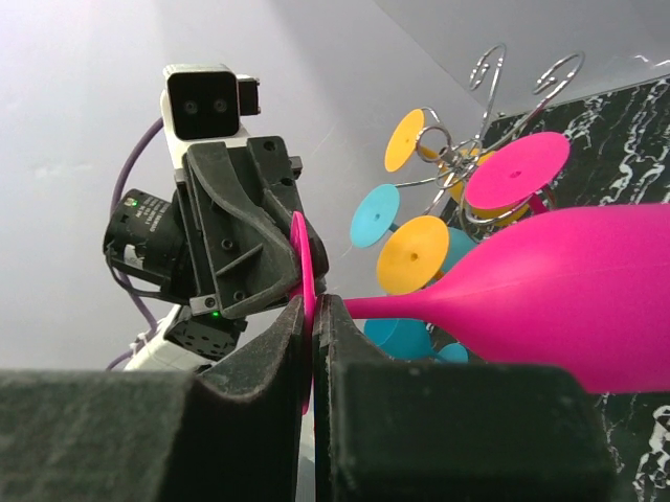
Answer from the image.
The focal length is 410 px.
Can you tell me which is farther away, the point at (479, 116) or the point at (538, 263)? Reply in plain English.
Of the point at (479, 116) and the point at (538, 263), the one sitting further away is the point at (479, 116).
Give the depth of the point at (343, 272) relative to the camera. Report lengths in cm. Reply in plain English.
From where the picture was taken, the point at (343, 272) is about 93.1 cm away.
What's the distance to the point at (355, 174) from the camera position, in cm? Reply in plain English.
The depth of the point at (355, 174) is 91.0 cm.
I want to know how far the point at (645, 81) is from the camera. Report lengths in cm. Reply in plain English.
The point at (645, 81) sits 67.4 cm from the camera.
Depth-wise, which is further back, the point at (488, 67) or the point at (497, 121)? Reply in plain English.
When the point at (488, 67) and the point at (497, 121) are compared by camera distance, the farther is the point at (497, 121).
Compute the norm of the vector from the point at (479, 116) to the point at (488, 67). Report lengths in cm. Reply in plain English.
The distance of the point at (479, 116) from the point at (488, 67) is about 20.3 cm.
how far between the point at (538, 263) and the point at (355, 174)
Report lengths in cm. Reply in plain English.
Going straight from the point at (538, 263) to the point at (355, 174) covers 78.1 cm.
